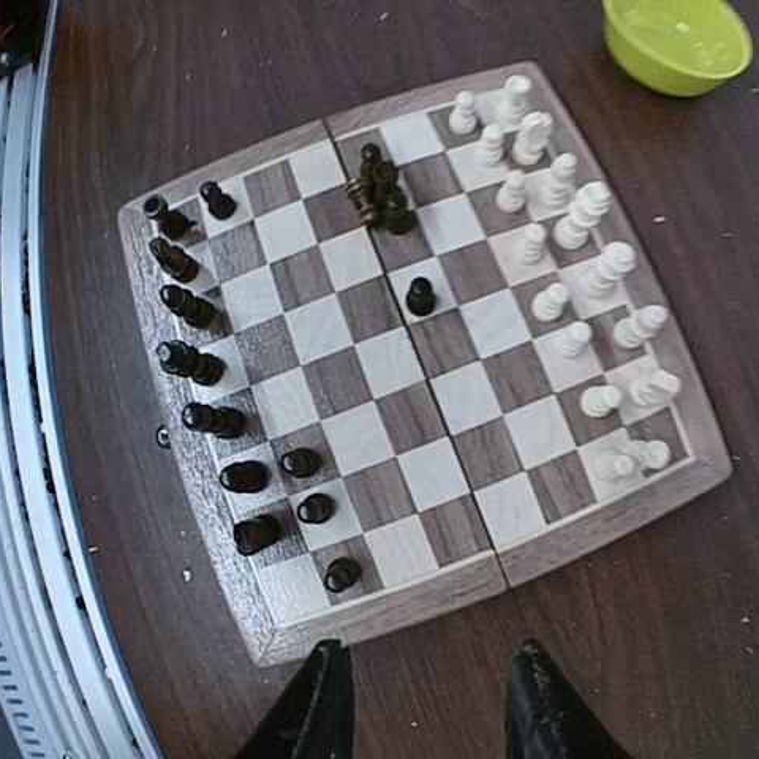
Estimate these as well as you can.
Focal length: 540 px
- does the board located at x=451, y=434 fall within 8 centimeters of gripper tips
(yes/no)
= no
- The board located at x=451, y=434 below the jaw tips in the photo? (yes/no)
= no
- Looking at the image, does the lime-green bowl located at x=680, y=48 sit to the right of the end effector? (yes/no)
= yes
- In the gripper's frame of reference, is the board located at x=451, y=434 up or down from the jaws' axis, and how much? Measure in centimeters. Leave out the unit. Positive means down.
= 4.8
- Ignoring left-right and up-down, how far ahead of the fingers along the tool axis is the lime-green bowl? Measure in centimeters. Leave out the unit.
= 33.9
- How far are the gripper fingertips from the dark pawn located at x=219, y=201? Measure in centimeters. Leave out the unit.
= 26.4
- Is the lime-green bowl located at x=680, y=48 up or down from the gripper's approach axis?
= up
